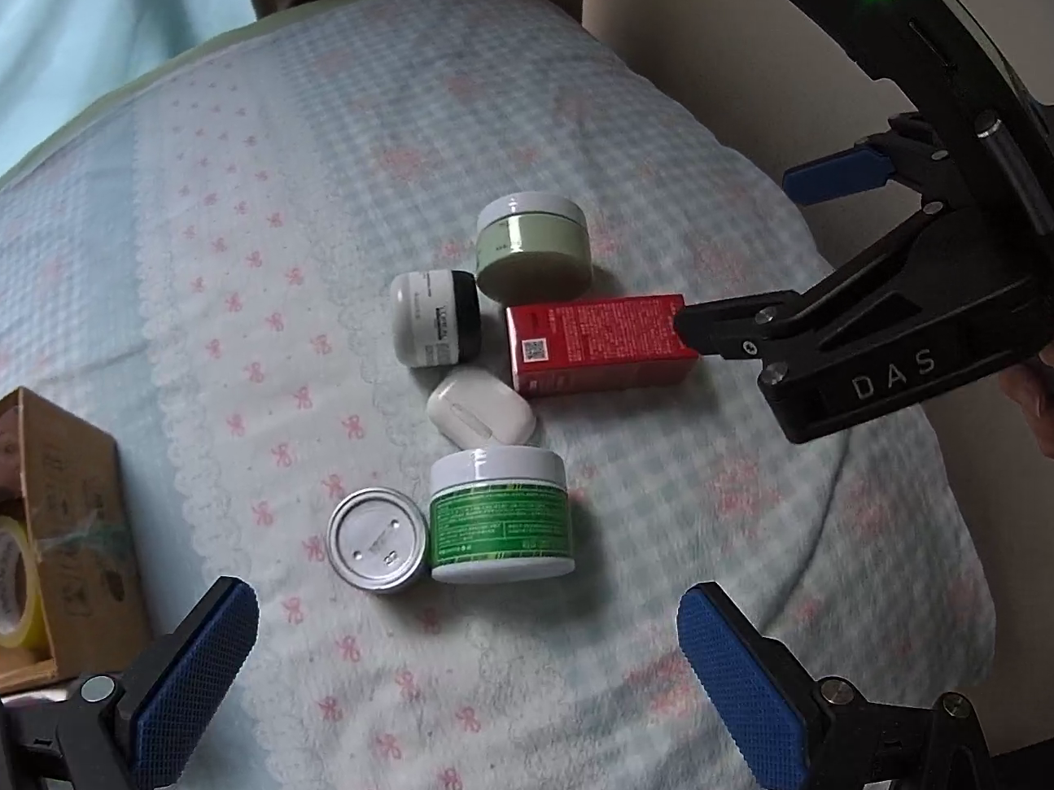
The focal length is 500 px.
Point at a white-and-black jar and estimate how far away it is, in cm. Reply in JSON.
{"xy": [434, 319], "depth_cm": 25.9}
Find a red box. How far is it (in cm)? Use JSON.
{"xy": [601, 343], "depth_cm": 26.0}
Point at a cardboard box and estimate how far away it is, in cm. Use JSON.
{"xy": [88, 514], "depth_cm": 23.7}
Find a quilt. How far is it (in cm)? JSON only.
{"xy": [389, 758], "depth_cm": 23.3}
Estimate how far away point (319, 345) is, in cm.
30.7
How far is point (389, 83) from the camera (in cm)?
38.1
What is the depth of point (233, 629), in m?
0.100
